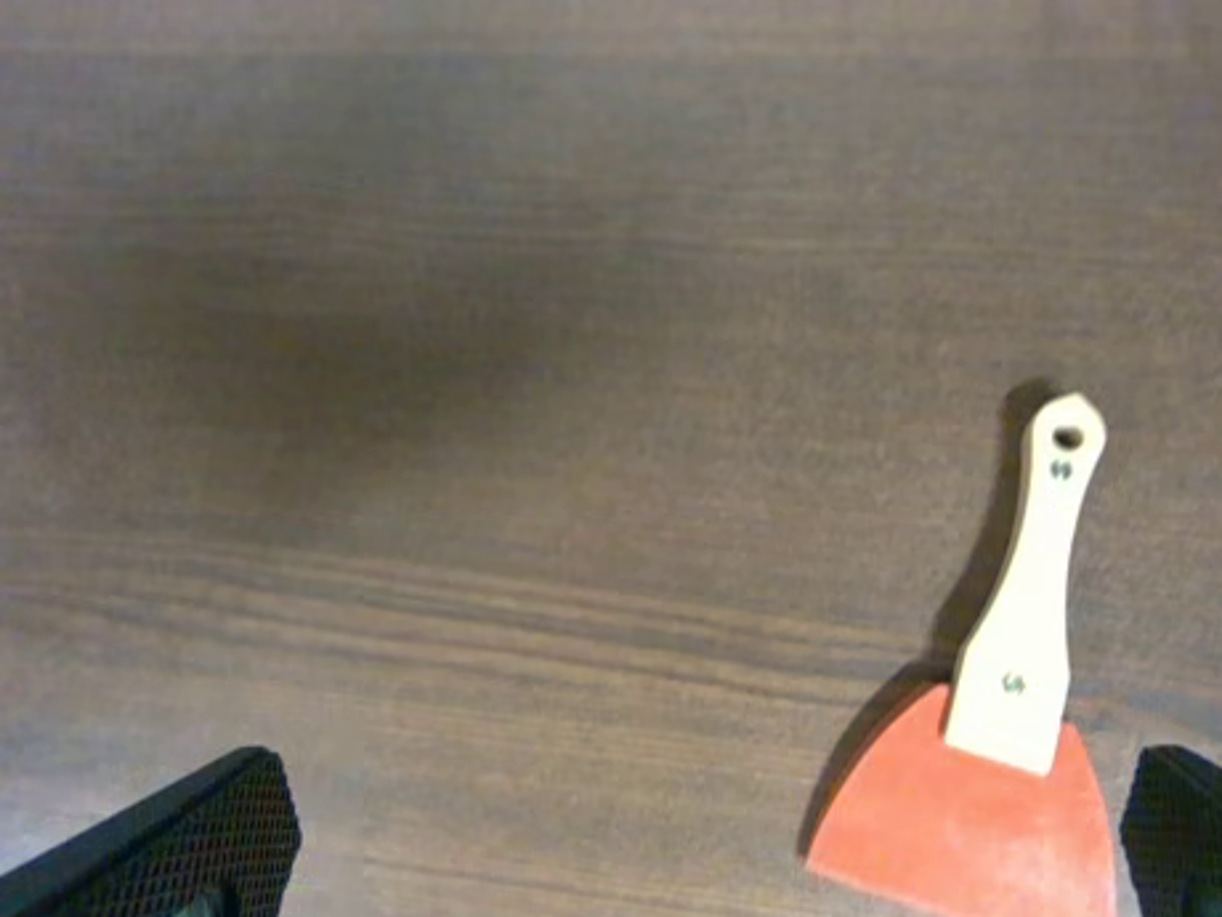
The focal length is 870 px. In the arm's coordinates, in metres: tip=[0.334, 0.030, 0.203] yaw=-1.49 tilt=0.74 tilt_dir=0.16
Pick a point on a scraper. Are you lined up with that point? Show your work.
Scraper: pixel (1010, 703)
Where the gripper would land if lowered straight down: (742, 764)
Gap right in the picture ≈ 0.088 m
Gap up in the picture ≈ 0.020 m
Picture right, in the arm's axes = (cos(yaw), sin(yaw)) = (cos(-1.49), sin(-1.49)) = (0.081, -0.997)
Picture up, in the arm's axes = (-sin(yaw), cos(yaw)) = (0.997, 0.081)
Move = gap right · picture right + gap up · picture up = 0.088 · (0.081, -0.997) + 0.020 · (0.997, 0.081) = (0.027, -0.086) m
New position = tip + move = (0.334, 0.030) + (0.027, -0.086) = (0.361, -0.056) m
Distance to move = √(0.027² + (-0.086)²) = 0.090 m
Lined up (within 0.02 m)? 0.090 ≥ 0.02, so no
